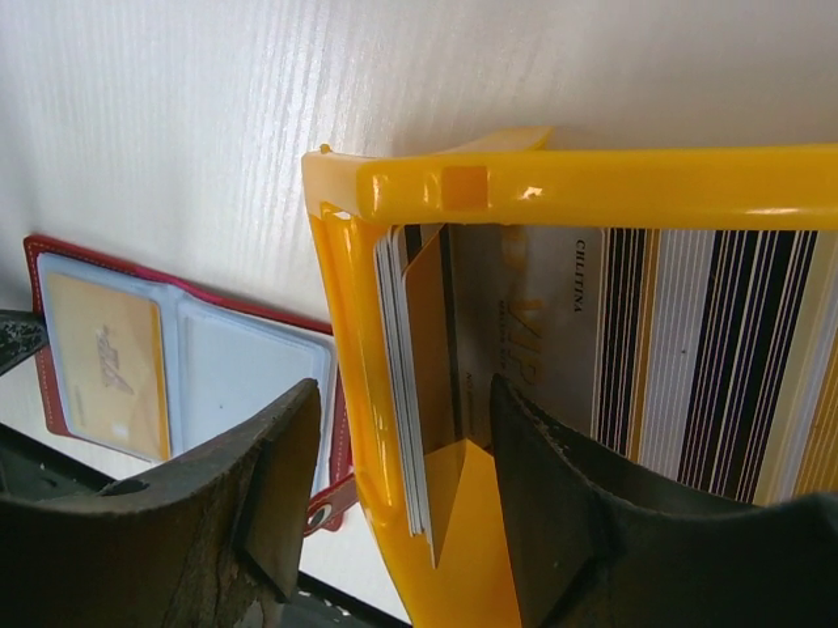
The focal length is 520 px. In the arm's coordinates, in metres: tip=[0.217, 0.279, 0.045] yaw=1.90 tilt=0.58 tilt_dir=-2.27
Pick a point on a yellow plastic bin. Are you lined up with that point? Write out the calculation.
Yellow plastic bin: at (495, 179)
Where the gripper would land: (406, 387)
Offset right in the picture ~ 0.030 m
Offset up in the picture ~ 0.065 m
Picture right, in the arm's axes = (cos(yaw), sin(yaw)) = (cos(1.90), sin(1.90)) = (-0.323, 0.946)
Picture up, in the arm's axes = (-sin(yaw), cos(yaw)) = (-0.946, -0.323)
Move = offset right * picture right + offset up * picture up = 0.030 * (-0.323, 0.946) + 0.065 * (-0.946, -0.323) = (-0.071, 0.007) m
Goal = tip + move = (0.217, 0.279) + (-0.071, 0.007) = (0.146, 0.286) m
Distance to move = sqrt((-0.071)**2 + 0.007**2) = 0.071 m
Lined up (within 0.02 m)? 0.071 >= 0.02, so no
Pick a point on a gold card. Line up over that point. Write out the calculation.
Gold card: at (106, 340)
Where the gripper would land: (406, 387)
Offset right in the picture ~ -0.151 m
Offset up in the picture ~ -0.021 m (measured in the arm's xy plane; from this camera angle, the point appears above the landing spot)
Picture right, in the arm's axes = (cos(yaw), sin(yaw)) = (cos(1.90), sin(1.90)) = (-0.323, 0.946)
Picture up, in the arm's axes = (-sin(yaw), cos(yaw)) = (-0.946, -0.323)
Move = offset right * picture right + offset up * picture up = -0.151 * (-0.323, 0.946) + (-0.021) * (-0.946, -0.323) = (0.069, -0.136) m
Goal = tip + move = (0.217, 0.279) + (0.069, -0.136) = (0.286, 0.143) m
Distance to move = sqrt(0.069**2 + (-0.136)**2) = 0.153 m
Lined up before the move (within 0.02 m)? 0.153 >= 0.02, so no
